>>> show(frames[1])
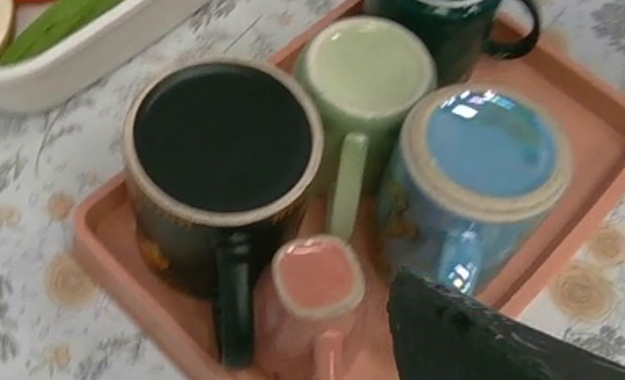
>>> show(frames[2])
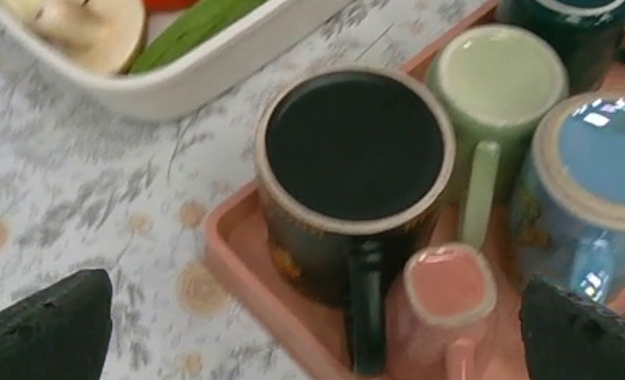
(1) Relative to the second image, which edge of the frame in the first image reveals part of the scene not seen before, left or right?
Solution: Right
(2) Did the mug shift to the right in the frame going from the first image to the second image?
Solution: Yes
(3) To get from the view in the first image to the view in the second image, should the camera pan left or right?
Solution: Left
